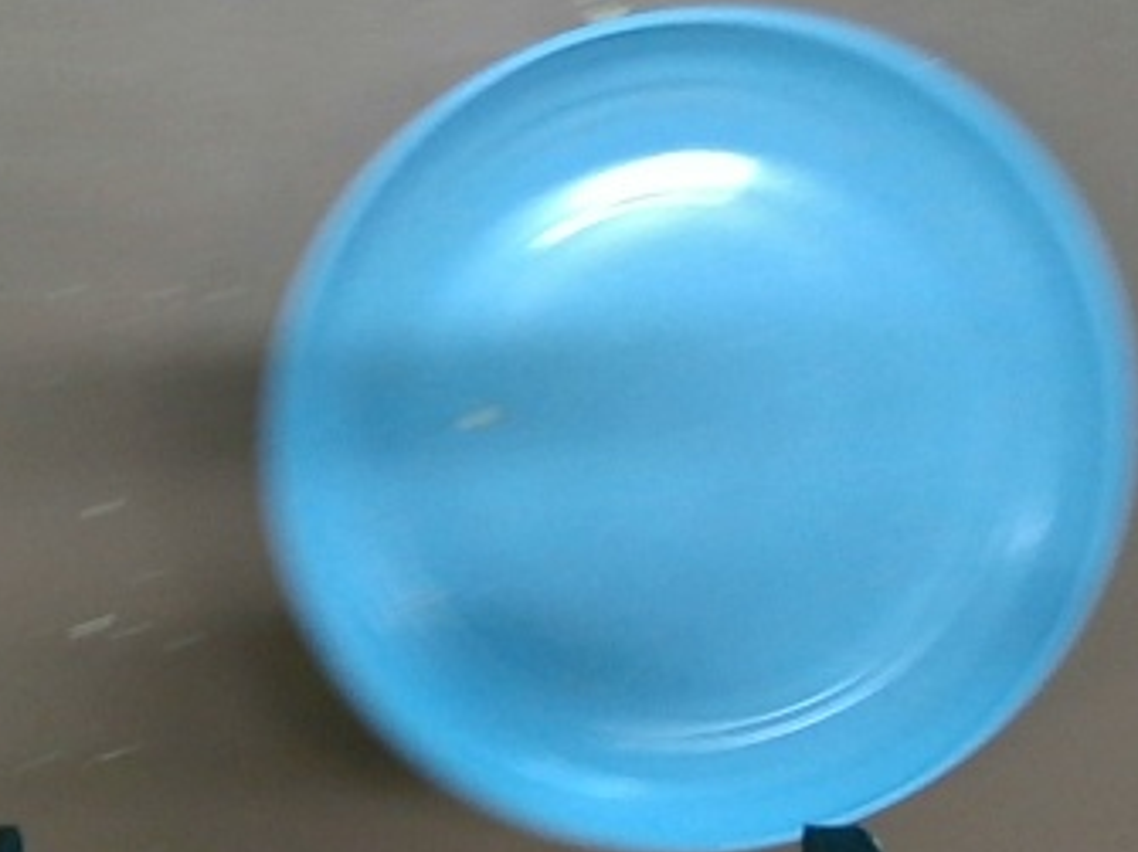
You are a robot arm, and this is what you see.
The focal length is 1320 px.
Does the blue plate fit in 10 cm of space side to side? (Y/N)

N.

